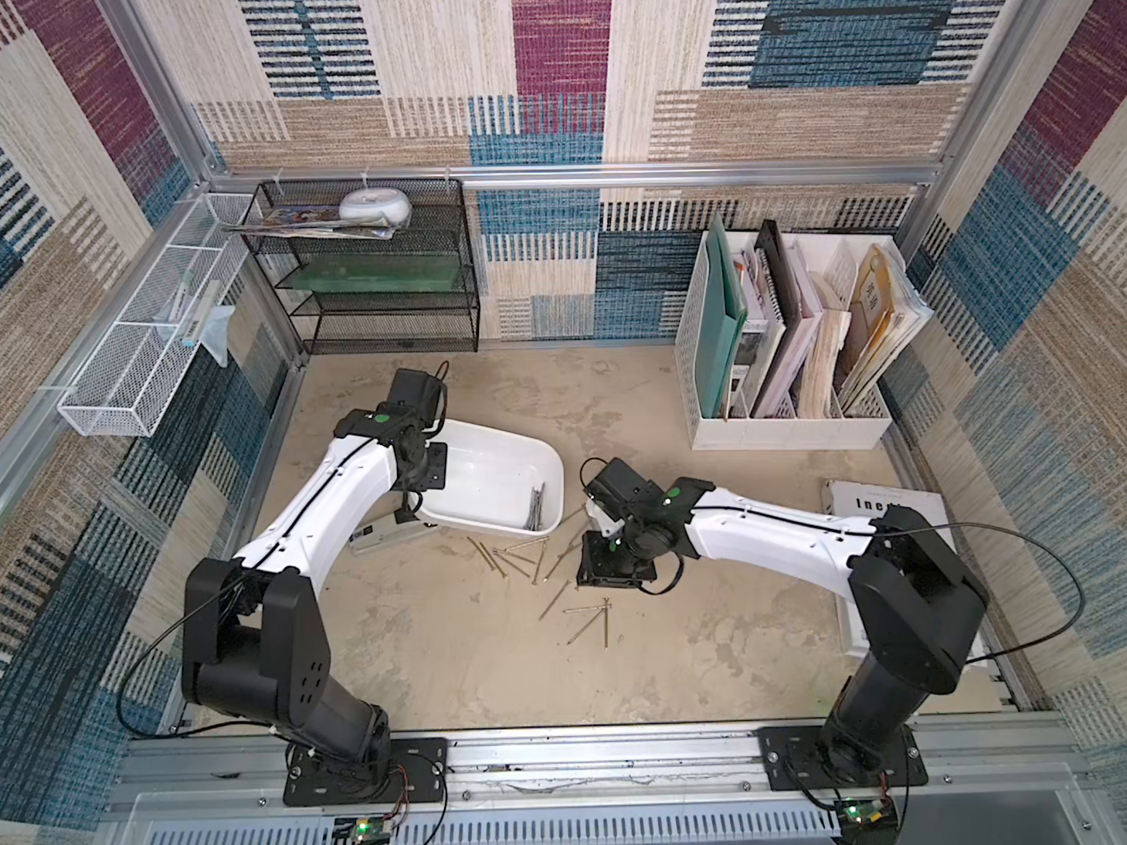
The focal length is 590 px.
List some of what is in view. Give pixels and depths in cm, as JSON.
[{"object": "green folder in organizer", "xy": [721, 319], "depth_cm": 83.3}, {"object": "steel nail lower pair", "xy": [606, 603], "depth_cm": 88.6}, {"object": "steel nail", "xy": [562, 588], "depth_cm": 90.4}, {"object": "white desktop file organizer", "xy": [772, 330], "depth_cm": 89.4}, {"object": "steel nail", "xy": [470, 539], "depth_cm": 95.0}]
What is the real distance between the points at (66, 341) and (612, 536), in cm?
69.7
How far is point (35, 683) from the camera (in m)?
0.64
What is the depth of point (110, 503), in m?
0.74
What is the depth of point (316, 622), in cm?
46.0
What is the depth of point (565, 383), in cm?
116.3
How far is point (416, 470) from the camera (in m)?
0.72
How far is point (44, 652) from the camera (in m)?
0.65
